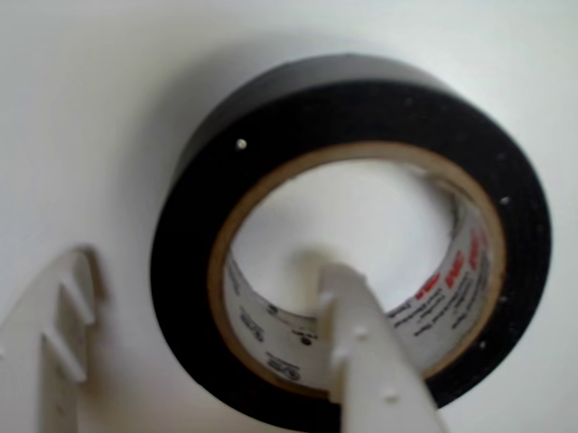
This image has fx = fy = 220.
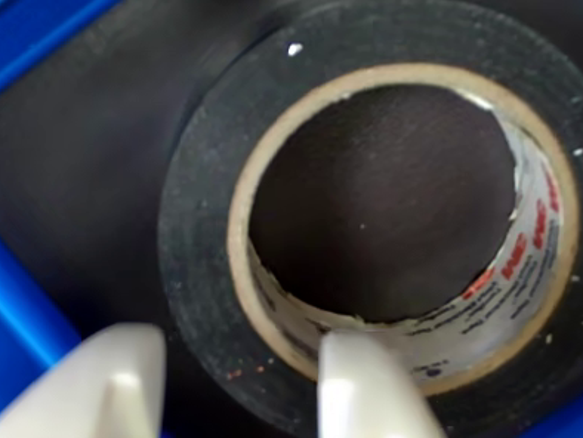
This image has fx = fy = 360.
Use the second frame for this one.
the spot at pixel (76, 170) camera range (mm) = 125
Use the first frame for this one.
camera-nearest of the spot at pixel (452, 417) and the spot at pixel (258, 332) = spot at pixel (258, 332)
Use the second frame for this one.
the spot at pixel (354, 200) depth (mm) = 137
